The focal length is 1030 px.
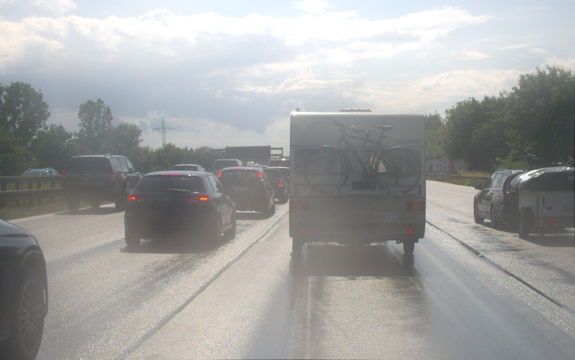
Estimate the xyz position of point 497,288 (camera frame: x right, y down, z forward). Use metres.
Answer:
(2.63, 1.38, 12.74)

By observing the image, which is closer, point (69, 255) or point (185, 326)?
point (185, 326)

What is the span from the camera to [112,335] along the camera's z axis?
917 centimetres

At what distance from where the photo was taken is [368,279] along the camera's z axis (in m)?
13.8

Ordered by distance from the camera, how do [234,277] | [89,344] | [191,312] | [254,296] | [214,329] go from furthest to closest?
[234,277]
[254,296]
[191,312]
[214,329]
[89,344]

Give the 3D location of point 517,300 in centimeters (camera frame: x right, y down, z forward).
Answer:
(259, 138, 1150)

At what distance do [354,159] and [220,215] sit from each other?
346 cm

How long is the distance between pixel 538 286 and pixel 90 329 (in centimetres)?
625

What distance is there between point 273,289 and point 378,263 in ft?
12.6

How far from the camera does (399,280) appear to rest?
51.7 feet

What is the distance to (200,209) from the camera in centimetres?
1816

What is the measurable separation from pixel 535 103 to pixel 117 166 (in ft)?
168

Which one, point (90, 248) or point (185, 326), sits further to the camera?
point (90, 248)

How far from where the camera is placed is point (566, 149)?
3015 inches

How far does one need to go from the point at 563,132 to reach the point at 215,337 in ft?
228

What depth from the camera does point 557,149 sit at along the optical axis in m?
77.4

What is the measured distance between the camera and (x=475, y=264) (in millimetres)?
15959

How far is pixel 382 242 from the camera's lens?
53.4 feet

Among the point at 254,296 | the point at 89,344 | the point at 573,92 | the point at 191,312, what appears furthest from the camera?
the point at 573,92

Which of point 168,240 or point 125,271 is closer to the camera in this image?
point 125,271

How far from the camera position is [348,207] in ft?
51.7

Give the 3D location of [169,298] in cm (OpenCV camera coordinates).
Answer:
(-133, 138, 1170)

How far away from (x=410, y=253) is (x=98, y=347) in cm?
813
